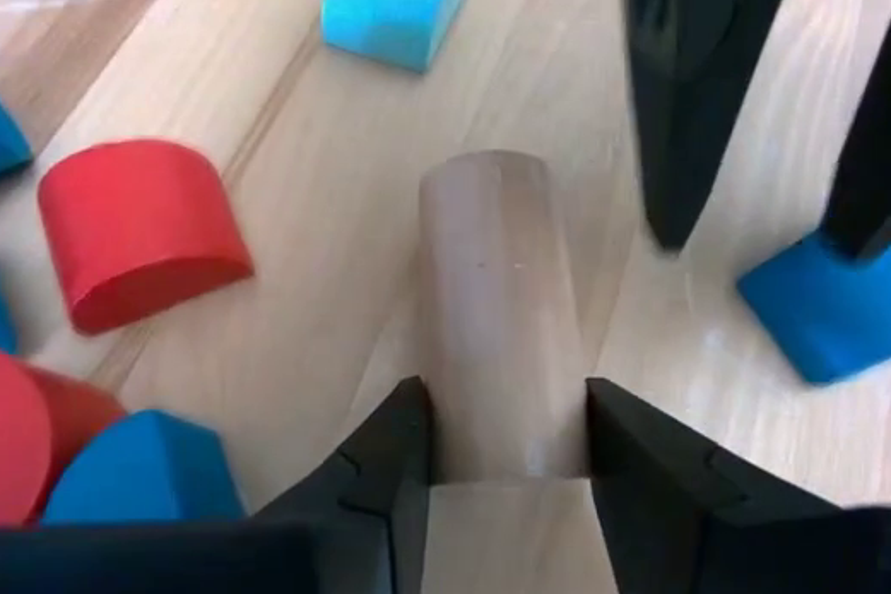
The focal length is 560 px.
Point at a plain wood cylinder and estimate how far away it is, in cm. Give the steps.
Location: (501, 348)
Opposite edges: (493, 151), (508, 477)
Apparent size = sqrt((508 - 493)^2 + (477 - 151)^2) = 326 px
Physical size: about 5.8 cm
Distance = focal length * physical size / apparent size = 560 * 5.8 / 326 = 10.0 cm
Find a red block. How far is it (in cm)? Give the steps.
Location: (147, 247)
Opposite edges: (106, 144), (168, 307)
Apparent size = sqrt((168 - 106)^2 + (307 - 144)^2) = 174 px
Physical size: about 3.4 cm
Distance = focal length * physical size / apparent size = 560 * 3.4 / 174 = 10.9 cm
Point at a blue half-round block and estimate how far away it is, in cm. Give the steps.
Location: (847, 314)
Opposite edges: (816, 233), (890, 358)
Apparent size = sqrt((890 - 816)^2 + (358 - 233)^2) = 145 px
Physical size: about 2.9 cm
Distance = focal length * physical size / apparent size = 560 * 2.9 / 145 = 11.2 cm
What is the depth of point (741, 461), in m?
0.073
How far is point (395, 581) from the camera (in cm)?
7.4
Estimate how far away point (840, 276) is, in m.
0.112
